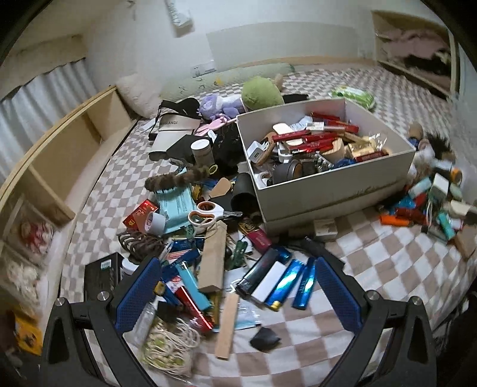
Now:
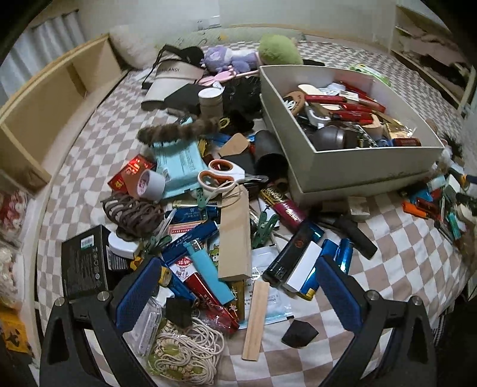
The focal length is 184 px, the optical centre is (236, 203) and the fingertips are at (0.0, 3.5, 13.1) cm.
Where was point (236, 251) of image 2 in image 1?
[210, 269]
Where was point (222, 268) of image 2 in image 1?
[200, 282]
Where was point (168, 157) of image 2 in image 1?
[168, 201]
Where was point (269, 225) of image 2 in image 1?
[240, 250]
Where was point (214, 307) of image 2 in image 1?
[194, 312]
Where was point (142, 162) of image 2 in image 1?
[149, 206]
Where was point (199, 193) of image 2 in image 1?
[189, 229]
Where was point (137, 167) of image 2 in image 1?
[145, 210]
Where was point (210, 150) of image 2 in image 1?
[203, 193]
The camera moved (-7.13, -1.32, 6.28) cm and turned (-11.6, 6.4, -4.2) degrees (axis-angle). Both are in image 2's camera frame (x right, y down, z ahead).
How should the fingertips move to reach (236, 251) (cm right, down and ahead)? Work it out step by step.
Same point in image 1: (210, 269)
Lens distortion: small
Without the rotation = (210, 269) rotated by (11.6, -6.4, 4.2) degrees = (187, 228)
Shift in x = 187 - 236 = -49 px
Pixels from centre = 187 - 236 = -49 px
Depth = (focal length * move right - pixels from centre * move ahead) / shift = (184 * (-7.13) - (-49) * 6.28) / (-49) = (-1311.92 - (-307.72)) / (-49) = -1004.2 / (-49) = 20.5 cm
Right of the camera = (x - centre x) * depth / focal length = (236 - 236) * 20.5 / 184 = 0.0 cm
Down from the camera = (y - centre y) * depth / focal length = (251 - 203) * 20.5 / 184 = 5.3 cm
From the fingertips = (right, down, depth) - fingertips = (0.0, 5.3, 20.5) - (0.0, 3.5, 13.1) = (0.0, 1.8, 7.4) cm
If I closed now, would that point be between the fingertips? no
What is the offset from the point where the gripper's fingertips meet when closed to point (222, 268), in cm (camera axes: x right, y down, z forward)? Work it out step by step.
Same point in image 1: (200, 282)
Lens distortion: too large to triangulate
Depth: about 19.1 cm
Right of the camera: about -1.5 cm
Down from the camera: about 7.0 cm
From the fingertips = (right, down, depth) - fingertips = (-1.5, 7.0, 19.1) - (0.0, 3.5, 13.1) = (-1.5, 3.5, 6.0) cm
If I closed now, would that point be between the fingertips? no
